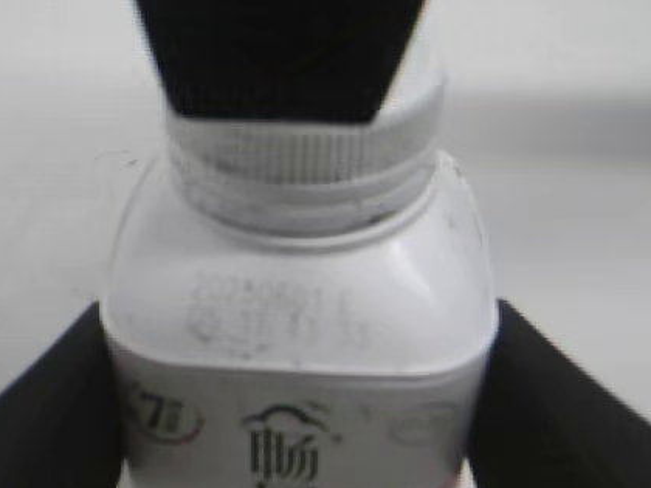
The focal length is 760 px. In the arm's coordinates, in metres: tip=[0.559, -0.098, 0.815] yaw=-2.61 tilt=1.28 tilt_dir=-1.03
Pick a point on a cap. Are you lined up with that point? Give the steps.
Cap: at (303, 168)
Going straight down, the gripper lands at: (298, 359)
Error right in the picture ≈ 0.001 m
Error up in the picture ≈ -0.002 m
Picture right, in the arm's axes = (cos(yaw), sin(yaw)) = (cos(-2.61), sin(-2.61)) = (-0.862, -0.507)
Picture up, in the arm's axes = (-sin(yaw), cos(yaw)) = (0.507, -0.862)
Move = error right × picture right + error up × picture up = 0.001 × (-0.862, -0.507) + (-0.002) × (0.507, -0.862) = (-0.002, 0.001) m
New position = tip + move = (0.559, -0.098) + (-0.002, 0.001) = (0.557, -0.097) m
Distance to move = √((-0.002)² + 0.001²) = 0.002 m
Lined up (within 0.02 m)? 0.002 < 0.02, so yes
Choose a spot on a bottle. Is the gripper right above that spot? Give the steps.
Bottle: at (296, 361)
Going straight down, the gripper lands at: (298, 359)
Error right in the picture ≈ -0.001 m
Error up in the picture ≈ -0.015 m
Picture right, in the arm's axes = (cos(yaw), sin(yaw)) = (cos(-2.61), sin(-2.61)) = (-0.862, -0.507)
Picture up, in the arm's axes = (-sin(yaw), cos(yaw)) = (0.507, -0.862)
Move = error right × picture right + error up × picture up = -0.001 × (-0.862, -0.507) + (-0.015) × (0.507, -0.862) = (-0.007, 0.013) m
New position = tip + move = (0.559, -0.098) + (-0.007, 0.013) = (0.552, -0.085) m
Distance to move = √((-0.007)² + 0.013²) = 0.015 m
Lined up (within 0.02 m)? 0.015 < 0.02, so yes
